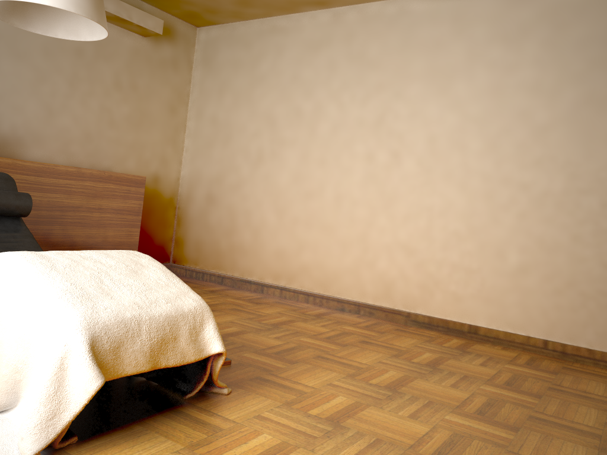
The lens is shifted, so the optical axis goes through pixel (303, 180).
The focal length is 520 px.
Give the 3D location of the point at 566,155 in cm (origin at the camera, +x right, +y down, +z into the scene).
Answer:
(167, -16, 334)

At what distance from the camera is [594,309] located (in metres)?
3.17

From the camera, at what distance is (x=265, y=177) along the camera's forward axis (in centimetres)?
463

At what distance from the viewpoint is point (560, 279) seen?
3.28 meters

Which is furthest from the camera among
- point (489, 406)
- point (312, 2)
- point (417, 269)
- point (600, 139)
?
point (312, 2)

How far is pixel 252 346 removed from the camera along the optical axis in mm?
2820

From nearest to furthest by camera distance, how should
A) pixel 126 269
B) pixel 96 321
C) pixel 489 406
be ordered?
pixel 96 321 → pixel 126 269 → pixel 489 406

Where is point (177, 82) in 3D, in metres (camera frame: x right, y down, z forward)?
(-1.23, -0.96, 5.11)

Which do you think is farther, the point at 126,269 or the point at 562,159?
the point at 562,159

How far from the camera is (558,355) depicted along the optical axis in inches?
128

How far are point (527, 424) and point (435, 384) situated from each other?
47cm

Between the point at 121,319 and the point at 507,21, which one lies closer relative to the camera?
the point at 121,319

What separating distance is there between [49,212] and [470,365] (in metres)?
2.89

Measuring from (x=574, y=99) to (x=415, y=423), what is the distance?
2370 millimetres

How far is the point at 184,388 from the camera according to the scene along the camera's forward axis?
79.4 inches

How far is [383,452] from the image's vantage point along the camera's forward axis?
1.71m

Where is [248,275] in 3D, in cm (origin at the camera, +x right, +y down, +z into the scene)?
(-48, 84, 463)

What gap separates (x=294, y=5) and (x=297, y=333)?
107 inches

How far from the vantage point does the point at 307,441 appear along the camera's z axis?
68.2 inches

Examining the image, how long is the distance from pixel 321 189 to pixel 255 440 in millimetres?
2733

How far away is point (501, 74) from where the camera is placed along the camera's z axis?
11.8ft

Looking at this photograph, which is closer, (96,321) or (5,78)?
(96,321)

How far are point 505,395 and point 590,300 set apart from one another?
1148mm
